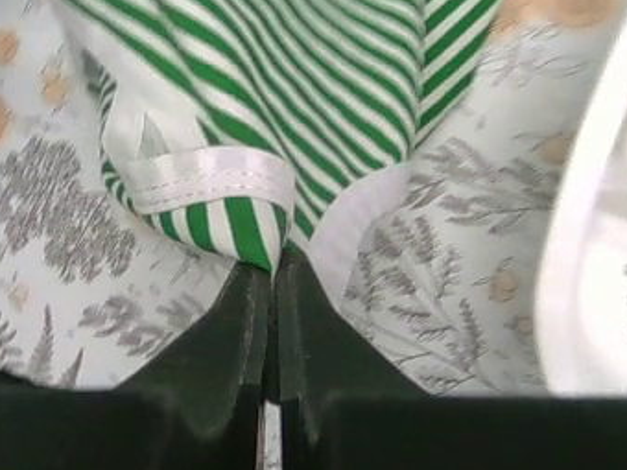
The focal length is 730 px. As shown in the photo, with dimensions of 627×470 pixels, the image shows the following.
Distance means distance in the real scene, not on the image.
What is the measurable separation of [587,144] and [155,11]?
5.65 inches

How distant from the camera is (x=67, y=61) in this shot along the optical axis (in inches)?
13.84

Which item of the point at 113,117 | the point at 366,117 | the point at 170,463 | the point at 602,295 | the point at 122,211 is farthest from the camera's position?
the point at 122,211

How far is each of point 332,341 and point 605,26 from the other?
0.868 feet

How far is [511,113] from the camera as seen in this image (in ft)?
1.035

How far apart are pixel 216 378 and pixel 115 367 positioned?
28.3 cm

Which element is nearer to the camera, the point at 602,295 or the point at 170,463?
the point at 170,463

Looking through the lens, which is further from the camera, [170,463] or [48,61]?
[48,61]

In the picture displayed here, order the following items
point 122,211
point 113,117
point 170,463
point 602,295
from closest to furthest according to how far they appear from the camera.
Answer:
1. point 170,463
2. point 113,117
3. point 602,295
4. point 122,211

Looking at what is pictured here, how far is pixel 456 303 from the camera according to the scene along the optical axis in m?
0.322

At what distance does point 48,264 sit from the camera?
355 mm

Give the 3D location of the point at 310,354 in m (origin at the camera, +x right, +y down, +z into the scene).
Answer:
(0.000, 0.015, 0.092)

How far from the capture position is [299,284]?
0.402ft

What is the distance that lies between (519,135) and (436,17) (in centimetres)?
6.3

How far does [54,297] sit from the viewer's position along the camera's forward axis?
0.355 metres

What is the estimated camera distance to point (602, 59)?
30.8 centimetres

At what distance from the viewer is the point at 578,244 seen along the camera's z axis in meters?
0.230

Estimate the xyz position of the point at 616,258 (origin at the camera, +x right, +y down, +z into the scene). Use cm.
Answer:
(12.5, 0.9, 30.4)

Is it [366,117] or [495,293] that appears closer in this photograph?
[366,117]

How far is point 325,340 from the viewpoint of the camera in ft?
0.321

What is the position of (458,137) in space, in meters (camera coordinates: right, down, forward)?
(0.063, -0.043, 0.320)

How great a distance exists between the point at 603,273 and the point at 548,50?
9.7cm

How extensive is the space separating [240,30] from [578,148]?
0.114 meters
